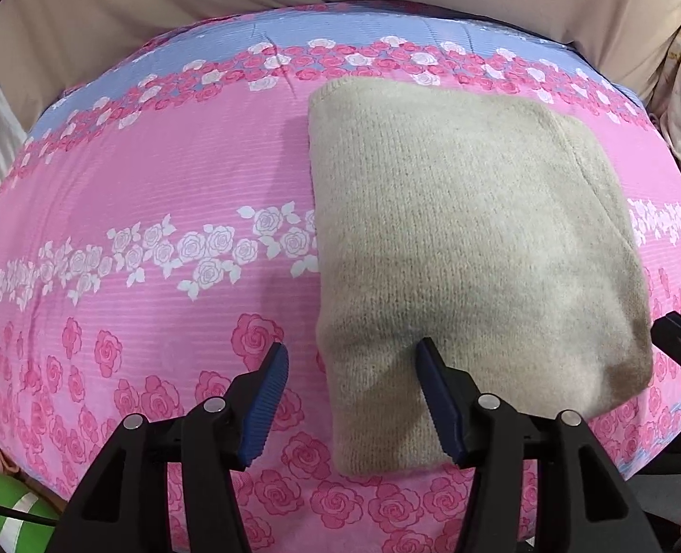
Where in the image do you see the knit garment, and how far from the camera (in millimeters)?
(467,256), 122 millimeters

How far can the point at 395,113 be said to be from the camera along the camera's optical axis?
0.543 feet

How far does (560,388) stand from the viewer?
0.113 metres

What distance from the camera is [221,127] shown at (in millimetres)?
256

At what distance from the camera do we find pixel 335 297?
13.6cm

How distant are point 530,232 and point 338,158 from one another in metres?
0.115

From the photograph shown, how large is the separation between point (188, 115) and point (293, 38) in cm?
20.2

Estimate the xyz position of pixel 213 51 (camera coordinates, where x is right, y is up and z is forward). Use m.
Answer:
(-0.199, 0.344, 0.325)

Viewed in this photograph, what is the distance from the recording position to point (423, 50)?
1.015 ft

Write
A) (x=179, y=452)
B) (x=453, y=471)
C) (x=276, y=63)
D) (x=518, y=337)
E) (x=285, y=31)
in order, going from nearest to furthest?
(x=179, y=452) < (x=518, y=337) < (x=453, y=471) < (x=276, y=63) < (x=285, y=31)

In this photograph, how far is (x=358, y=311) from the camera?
0.413 feet

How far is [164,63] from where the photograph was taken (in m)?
0.327

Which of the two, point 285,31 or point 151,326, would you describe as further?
point 285,31

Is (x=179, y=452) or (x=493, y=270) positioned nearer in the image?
(x=179, y=452)

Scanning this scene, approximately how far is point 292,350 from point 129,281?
0.152m

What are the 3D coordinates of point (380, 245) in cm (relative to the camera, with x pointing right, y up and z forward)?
(1.8, 1.4, 13.1)

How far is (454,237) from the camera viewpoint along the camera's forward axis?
0.126m

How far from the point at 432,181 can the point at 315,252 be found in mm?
97
